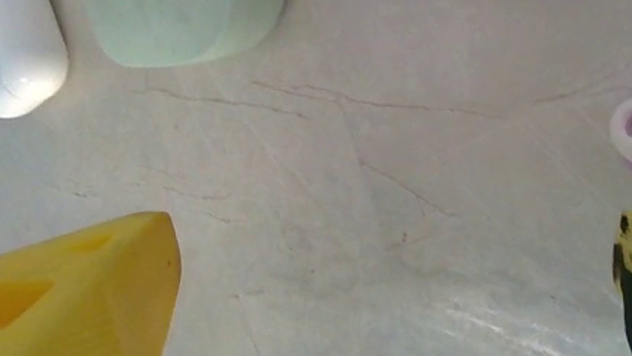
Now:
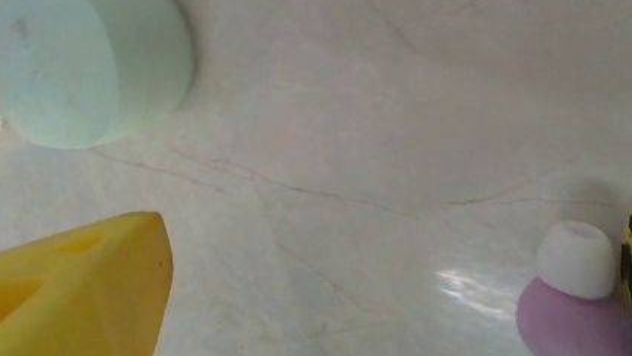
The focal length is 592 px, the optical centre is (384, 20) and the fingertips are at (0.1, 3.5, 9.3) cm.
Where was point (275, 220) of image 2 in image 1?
[359, 138]
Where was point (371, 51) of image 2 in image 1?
out of view
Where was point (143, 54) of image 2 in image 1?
out of view
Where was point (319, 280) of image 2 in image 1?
[401, 191]
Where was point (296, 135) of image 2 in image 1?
[387, 54]
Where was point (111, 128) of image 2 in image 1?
[217, 43]
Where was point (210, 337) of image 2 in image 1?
[280, 264]
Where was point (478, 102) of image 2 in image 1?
[569, 5]
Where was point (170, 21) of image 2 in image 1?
out of view
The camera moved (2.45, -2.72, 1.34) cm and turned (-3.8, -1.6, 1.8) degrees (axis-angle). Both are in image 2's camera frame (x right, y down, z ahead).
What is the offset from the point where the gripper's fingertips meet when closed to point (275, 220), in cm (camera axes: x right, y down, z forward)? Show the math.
Same point in image 1: (359, 138)
Lens distortion: small
Corrected for the turn = (359, 138) rotated by (3.8, 1.6, -1.8) degrees = (379, 98)
Parallax in y = 98 - 220 = -122 px
Pixels from centre = 98 - 20 = 78 px
Depth = (focal length * move down - pixels from centre * move ahead) / parallax = (592 * (-2.72) - 78 * 1.34) / (-122) = (-1610.24 - 104.52) / (-122) = -1714.76 / (-122) = 14.1 cm
Right of the camera = (x - centre x) * depth / focal length = (275 - 384) * 14.1 / 592 = -2.6 cm
Down from the camera = (y - centre y) * depth / focal length = (220 - 20) * 14.1 / 592 = 4.8 cm
From the fingertips = (right, down, depth) - fingertips = (-2.6, 4.8, 14.1) - (0.1, 3.5, 9.3) = (-2.7, 1.3, 4.8) cm
If I closed now, would that point be between the fingertips? no
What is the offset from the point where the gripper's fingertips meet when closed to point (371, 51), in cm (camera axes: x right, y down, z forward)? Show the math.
Same point in image 1: out of view, so can't triangulate
Depth ≈ 11.7 cm
Right of the camera = (x - centre x) * depth / focal length = (371 - 384) * 11.7 / 592 = -0.3 cm
Down from the camera = (y - centre y) * depth / focal length = (51 - 20) * 11.7 / 592 = 0.6 cm
From the fingertips = (right, down, depth) - fingertips = (-0.3, 0.6, 11.7) - (0.1, 3.5, 9.3) = (-0.4, -2.9, 2.4) cm
If I closed now, would that point be between the fingertips? no
